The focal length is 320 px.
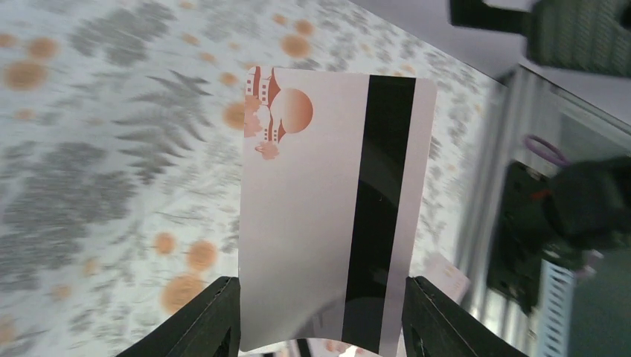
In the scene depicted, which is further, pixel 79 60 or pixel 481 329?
pixel 79 60

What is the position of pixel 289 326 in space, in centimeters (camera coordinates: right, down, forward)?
(-0.8, 4.6, 10.0)

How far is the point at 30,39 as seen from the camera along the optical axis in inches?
14.72

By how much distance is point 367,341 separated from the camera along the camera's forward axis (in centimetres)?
9.9

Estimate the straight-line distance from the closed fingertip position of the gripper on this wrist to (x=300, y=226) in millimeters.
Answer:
21

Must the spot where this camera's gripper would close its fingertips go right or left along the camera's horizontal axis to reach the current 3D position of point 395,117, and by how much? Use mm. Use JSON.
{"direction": "right", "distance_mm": 19}

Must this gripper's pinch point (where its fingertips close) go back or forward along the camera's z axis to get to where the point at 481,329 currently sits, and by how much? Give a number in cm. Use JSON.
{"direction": "back", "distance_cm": 3.3}

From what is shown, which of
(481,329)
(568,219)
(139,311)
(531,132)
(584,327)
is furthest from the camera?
(531,132)

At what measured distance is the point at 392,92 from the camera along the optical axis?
0.283 feet

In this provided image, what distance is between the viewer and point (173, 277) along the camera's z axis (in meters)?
0.317

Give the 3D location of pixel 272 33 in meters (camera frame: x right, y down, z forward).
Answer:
(-0.064, -0.211, 0.468)

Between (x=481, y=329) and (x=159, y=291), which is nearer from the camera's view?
(x=481, y=329)

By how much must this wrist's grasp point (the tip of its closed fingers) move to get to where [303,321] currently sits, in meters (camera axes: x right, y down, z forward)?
(-0.006, 0.010, 0.005)

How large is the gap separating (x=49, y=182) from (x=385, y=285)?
369 millimetres

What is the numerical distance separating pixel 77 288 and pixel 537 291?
512 mm

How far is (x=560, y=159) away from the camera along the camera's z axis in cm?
50.7

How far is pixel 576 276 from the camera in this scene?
0.429m

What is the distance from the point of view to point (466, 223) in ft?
1.394

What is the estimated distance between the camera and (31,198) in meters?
0.313

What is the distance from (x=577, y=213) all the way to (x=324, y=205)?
1.158 ft

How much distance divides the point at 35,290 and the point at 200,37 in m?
0.340

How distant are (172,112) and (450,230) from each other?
0.376 metres

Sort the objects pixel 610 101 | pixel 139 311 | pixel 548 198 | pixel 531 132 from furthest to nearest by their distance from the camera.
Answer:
pixel 610 101 → pixel 531 132 → pixel 548 198 → pixel 139 311

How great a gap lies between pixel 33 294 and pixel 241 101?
0.285m

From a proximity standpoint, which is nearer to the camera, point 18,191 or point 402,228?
point 402,228

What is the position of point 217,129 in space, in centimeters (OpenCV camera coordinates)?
(-12.0, -5.8, 38.8)

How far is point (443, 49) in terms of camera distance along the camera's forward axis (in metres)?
0.547
